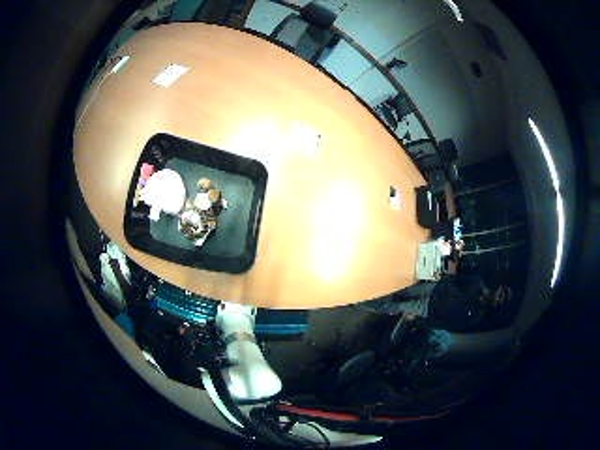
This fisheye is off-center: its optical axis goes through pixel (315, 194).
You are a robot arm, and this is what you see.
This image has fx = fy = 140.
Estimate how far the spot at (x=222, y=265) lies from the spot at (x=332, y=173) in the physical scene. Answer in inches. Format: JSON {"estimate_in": 23}
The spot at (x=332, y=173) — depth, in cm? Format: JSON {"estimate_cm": 67}
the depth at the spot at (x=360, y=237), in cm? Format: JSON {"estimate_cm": 69}
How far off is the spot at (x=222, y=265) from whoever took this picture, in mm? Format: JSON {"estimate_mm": 286}
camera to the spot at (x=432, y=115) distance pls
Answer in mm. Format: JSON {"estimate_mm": 2215}
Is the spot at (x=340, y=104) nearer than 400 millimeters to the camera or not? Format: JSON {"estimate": false}
